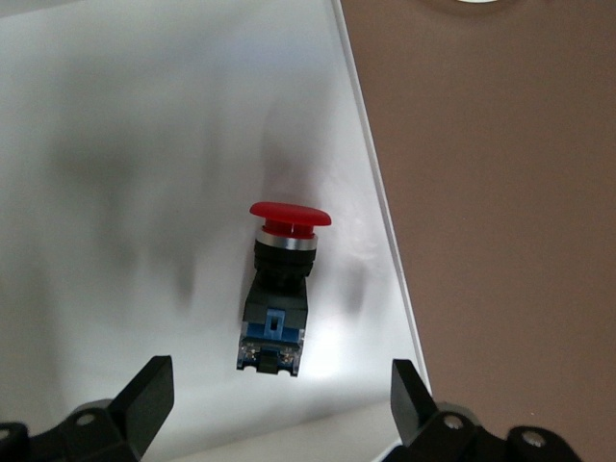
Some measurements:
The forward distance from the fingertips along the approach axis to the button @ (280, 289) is 0.8 in.
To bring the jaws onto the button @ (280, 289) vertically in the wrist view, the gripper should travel 1.2 in up.
